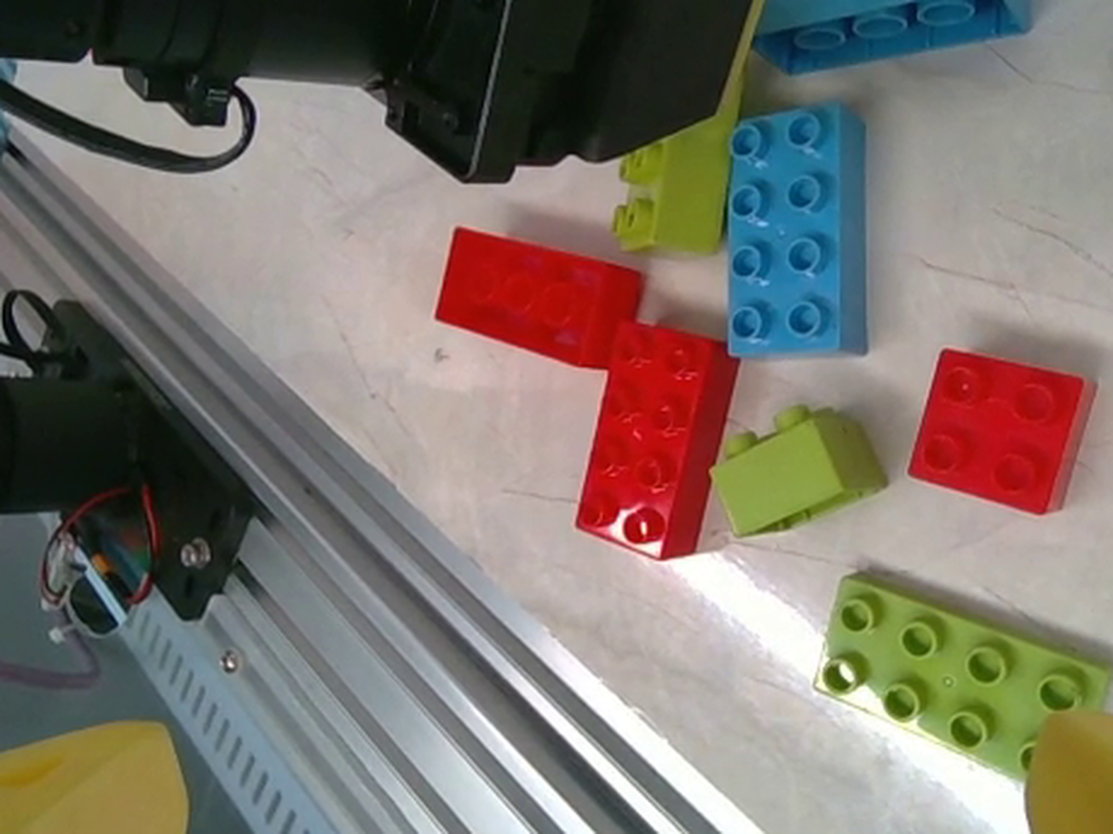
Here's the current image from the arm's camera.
How wide is the small red lego at pixel (1002, 424) from the gripper's point of view? A rough figure will do. -> ~3 cm.
Looking at this picture, how long is the blue brick at pixel (799, 163)? A rough figure will do. -> ~6 cm.
Find the depth of the blue brick at pixel (799, 163). A rough figure will do. -> ~25 cm.
I'd like to know the width of the blue brick at pixel (799, 163). A rough figure will do. -> ~4 cm.
